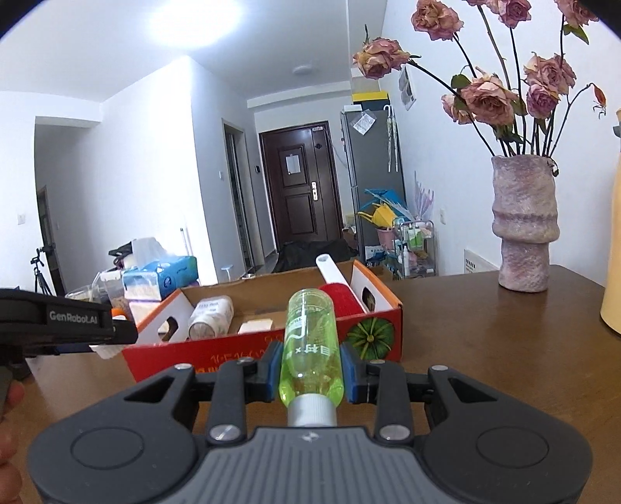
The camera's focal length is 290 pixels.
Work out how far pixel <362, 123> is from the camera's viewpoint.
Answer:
264.8 cm.
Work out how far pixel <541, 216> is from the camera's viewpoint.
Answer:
35.5 cm.
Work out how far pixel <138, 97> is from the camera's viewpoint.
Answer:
233.0 cm.
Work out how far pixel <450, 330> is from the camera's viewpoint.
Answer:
35.7 cm.
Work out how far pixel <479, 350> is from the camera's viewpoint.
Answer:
29.9 cm.
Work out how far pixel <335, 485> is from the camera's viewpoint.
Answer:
4.1 cm.
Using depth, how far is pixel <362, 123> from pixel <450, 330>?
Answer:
286.4 cm.
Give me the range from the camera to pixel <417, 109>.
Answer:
174.6 cm.
